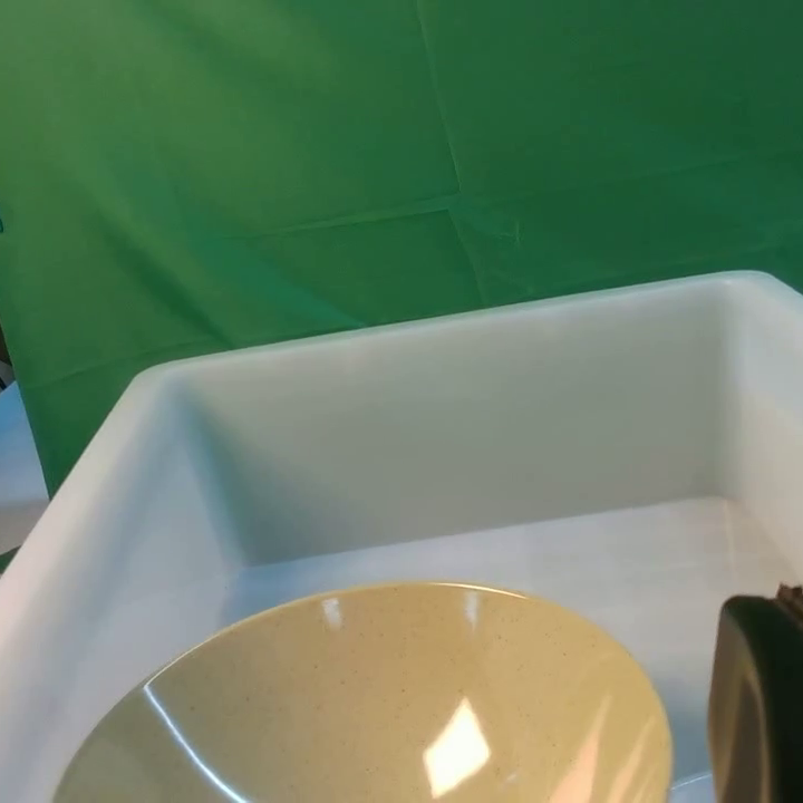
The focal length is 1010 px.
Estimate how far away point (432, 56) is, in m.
0.635
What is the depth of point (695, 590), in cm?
59.1
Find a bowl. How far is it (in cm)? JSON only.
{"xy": [400, 693], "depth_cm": 45.3}
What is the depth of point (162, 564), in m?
0.553
